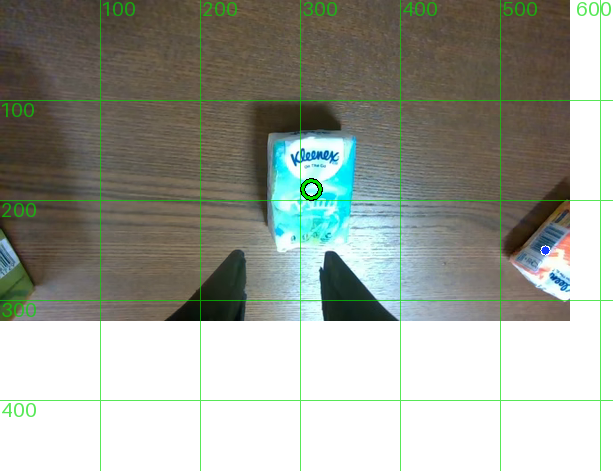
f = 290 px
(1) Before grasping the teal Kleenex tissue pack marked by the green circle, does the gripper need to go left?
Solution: nope
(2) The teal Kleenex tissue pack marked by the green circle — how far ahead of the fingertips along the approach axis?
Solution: 8.2 cm
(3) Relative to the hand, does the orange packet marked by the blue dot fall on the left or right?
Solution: right
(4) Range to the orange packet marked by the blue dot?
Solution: 24.4 cm
